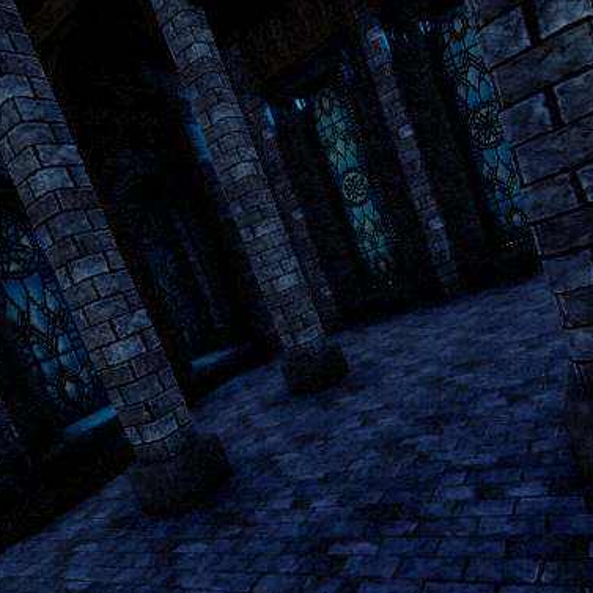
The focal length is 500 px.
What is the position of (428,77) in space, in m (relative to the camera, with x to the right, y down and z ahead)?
(2.58, -4.19, 10.38)

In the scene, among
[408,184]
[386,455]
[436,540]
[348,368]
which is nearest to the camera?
[436,540]

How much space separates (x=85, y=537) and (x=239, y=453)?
182cm

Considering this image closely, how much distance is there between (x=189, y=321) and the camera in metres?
11.1

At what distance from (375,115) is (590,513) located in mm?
9874

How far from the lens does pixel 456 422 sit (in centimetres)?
438

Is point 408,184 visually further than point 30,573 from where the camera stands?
Yes

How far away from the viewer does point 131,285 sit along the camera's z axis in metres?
4.90

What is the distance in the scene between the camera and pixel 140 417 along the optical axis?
467cm

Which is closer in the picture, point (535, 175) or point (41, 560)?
point (535, 175)

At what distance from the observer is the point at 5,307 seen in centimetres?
797

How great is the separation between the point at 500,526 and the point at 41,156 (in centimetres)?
459

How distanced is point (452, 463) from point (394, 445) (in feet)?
2.50

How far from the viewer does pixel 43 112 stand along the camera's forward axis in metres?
4.70

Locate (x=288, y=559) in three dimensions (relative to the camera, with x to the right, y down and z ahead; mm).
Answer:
(-52, 1758, 3180)

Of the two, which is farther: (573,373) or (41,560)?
(41,560)

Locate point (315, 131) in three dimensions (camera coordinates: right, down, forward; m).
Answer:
(0.43, -3.74, 12.14)

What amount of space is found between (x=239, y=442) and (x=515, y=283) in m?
6.43

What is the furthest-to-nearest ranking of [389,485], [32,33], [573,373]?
[32,33] → [389,485] → [573,373]

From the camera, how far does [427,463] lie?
3822 millimetres

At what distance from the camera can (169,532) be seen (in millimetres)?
4277

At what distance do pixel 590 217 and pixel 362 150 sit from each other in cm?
950

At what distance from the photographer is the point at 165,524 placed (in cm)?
447
